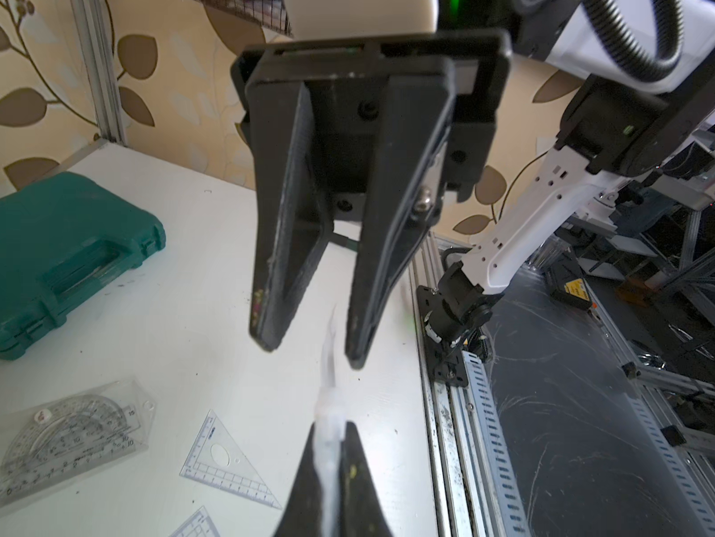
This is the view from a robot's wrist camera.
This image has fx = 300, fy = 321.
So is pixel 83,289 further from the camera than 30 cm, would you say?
yes
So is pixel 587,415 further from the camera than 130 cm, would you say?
no
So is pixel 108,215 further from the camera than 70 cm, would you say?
no
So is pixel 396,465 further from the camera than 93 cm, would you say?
no
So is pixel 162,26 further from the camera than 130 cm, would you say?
no
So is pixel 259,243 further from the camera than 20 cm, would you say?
no
